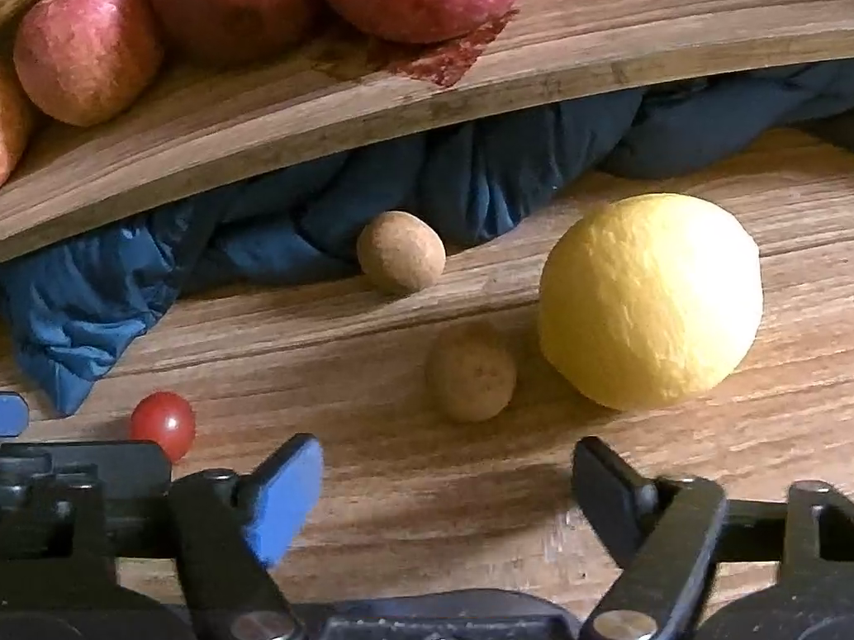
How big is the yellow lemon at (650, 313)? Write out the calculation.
Real size ~ 5.3 cm
Opposite edges: (650, 195), (650, 407)
Size in pixels = 407 - 195 = 212 px
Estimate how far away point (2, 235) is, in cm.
19.7
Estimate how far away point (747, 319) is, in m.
0.14
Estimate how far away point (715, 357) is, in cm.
14.1
